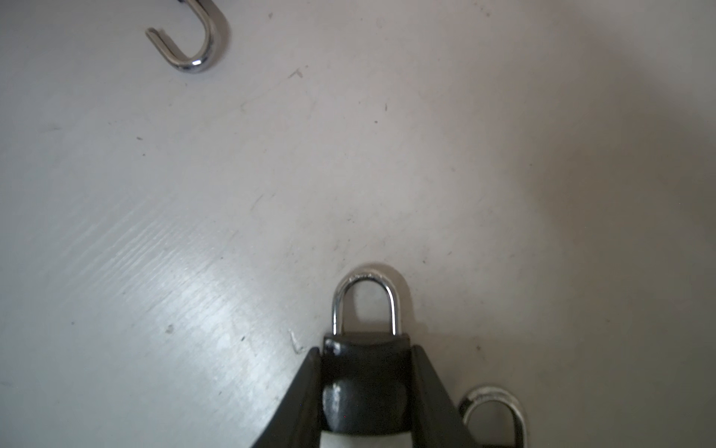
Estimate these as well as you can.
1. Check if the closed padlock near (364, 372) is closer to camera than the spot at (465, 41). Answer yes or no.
Yes.
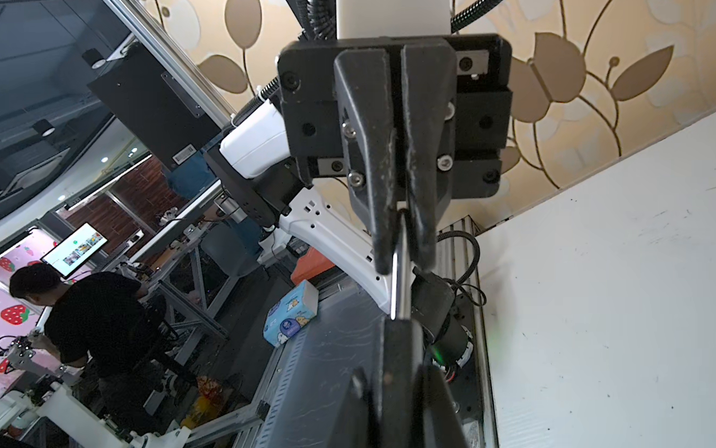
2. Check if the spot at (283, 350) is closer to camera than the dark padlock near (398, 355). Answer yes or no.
No.
